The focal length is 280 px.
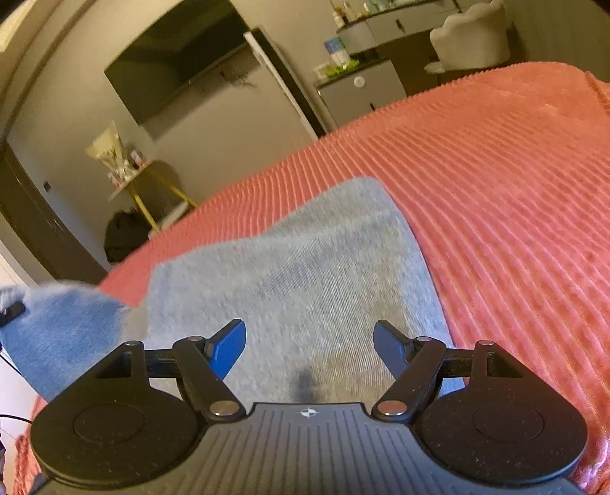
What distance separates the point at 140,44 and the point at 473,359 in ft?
7.177

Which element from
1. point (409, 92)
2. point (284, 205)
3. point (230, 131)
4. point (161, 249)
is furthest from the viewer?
point (230, 131)

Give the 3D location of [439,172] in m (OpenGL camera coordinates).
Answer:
(0.138, 0.095, -0.276)

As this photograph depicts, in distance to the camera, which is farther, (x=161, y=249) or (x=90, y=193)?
(x=90, y=193)

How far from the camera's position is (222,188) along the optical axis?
204.5 cm

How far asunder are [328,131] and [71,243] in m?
2.929

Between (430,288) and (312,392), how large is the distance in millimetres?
101

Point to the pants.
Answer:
[305,266]

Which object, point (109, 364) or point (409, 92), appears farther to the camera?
point (409, 92)

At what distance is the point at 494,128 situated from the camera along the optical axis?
0.910 feet

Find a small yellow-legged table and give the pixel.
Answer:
(133, 178)

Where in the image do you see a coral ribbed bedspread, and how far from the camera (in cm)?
[495, 190], 21.5 cm

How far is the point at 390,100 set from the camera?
4.009 feet

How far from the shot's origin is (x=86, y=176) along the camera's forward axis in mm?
1862

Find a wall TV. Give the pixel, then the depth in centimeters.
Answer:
(178,57), 131.0 centimeters

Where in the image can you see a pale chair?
(473,34)

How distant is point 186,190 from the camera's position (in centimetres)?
203.4

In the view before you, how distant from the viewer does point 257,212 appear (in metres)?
0.436

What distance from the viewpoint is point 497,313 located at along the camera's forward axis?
0.483 feet

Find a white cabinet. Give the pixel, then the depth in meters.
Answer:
[358,95], 1.216 meters

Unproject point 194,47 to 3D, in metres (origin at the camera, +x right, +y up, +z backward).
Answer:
(-0.735, 1.324, -1.284)

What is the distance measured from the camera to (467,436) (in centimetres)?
4.4

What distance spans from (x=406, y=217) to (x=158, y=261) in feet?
1.677
